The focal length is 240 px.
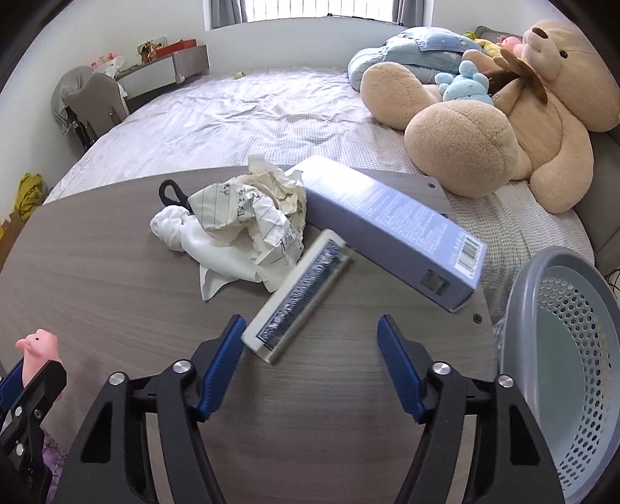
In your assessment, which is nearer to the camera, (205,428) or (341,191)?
(205,428)

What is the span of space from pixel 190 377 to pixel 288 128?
0.565m

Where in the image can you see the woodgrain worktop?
(97, 279)

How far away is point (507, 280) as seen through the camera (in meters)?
0.337

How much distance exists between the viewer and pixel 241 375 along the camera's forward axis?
0.381ft

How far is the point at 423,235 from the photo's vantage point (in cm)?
13.1

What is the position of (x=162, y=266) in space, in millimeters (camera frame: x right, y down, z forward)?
(-113, 1, 156)

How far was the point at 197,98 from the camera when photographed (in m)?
0.764

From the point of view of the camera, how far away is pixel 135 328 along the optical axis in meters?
0.127

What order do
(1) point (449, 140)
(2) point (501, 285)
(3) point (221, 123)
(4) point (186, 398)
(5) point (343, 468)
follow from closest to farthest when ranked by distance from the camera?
(4) point (186, 398)
(5) point (343, 468)
(1) point (449, 140)
(2) point (501, 285)
(3) point (221, 123)

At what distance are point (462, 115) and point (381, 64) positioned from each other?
33.1cm

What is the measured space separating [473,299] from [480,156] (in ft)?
0.773

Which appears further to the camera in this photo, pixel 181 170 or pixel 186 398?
pixel 181 170

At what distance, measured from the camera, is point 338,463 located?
0.089m

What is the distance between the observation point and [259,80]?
2.899 feet

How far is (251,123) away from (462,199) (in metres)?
0.524

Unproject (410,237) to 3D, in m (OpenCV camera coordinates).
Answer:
(0.058, -0.016, 0.130)

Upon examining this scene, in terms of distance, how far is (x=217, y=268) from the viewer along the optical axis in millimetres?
139
